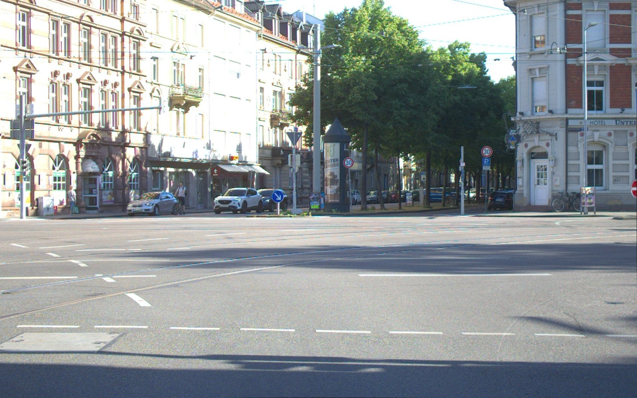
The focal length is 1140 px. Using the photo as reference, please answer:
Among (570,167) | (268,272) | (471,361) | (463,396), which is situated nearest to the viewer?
(463,396)

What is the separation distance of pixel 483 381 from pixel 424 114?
200ft

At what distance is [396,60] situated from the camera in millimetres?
69788

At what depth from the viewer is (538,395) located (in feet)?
26.6

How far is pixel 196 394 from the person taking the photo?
779cm

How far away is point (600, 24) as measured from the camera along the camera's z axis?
189 ft

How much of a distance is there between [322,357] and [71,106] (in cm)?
5863

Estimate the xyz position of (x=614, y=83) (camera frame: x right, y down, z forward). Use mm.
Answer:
(16573, -6166, 63276)

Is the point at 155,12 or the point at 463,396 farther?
the point at 155,12

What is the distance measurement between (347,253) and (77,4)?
48855mm

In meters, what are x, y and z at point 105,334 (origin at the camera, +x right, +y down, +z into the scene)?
(-1.94, 1.28, 10.45)

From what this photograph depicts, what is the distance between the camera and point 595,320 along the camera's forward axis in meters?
12.2

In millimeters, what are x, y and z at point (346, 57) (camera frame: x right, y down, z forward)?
(1813, -8266, 68606)

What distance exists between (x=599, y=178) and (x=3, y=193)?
3049 cm

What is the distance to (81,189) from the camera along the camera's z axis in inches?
2546

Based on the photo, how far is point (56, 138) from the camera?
6386 cm

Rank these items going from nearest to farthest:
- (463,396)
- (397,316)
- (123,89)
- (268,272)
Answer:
(463,396), (397,316), (268,272), (123,89)

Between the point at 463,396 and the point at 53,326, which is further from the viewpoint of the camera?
the point at 53,326

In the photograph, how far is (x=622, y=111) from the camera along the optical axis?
188 ft

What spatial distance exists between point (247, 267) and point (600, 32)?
43.4 meters

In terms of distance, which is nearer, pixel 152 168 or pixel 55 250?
pixel 55 250

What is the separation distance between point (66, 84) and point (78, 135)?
3.03m

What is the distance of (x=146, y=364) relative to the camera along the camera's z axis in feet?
29.2
